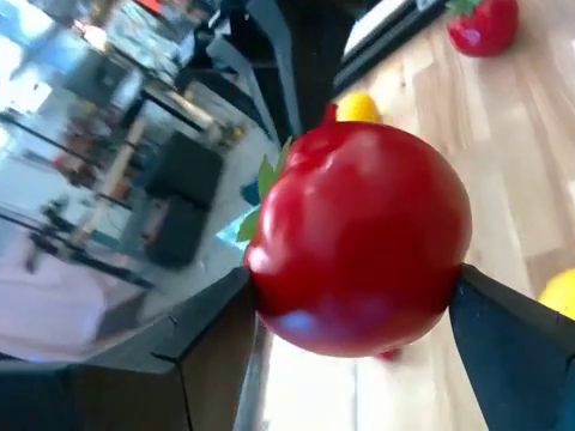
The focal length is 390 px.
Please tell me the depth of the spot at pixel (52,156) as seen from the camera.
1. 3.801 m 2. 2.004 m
1. 3.801 m
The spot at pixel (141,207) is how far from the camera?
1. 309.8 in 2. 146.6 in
2. 146.6 in
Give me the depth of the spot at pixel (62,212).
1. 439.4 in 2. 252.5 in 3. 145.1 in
3. 145.1 in
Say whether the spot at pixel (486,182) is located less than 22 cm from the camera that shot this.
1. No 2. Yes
1. No
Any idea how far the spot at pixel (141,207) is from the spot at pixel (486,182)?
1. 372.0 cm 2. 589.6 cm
1. 372.0 cm
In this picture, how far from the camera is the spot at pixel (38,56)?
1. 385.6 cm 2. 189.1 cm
1. 385.6 cm
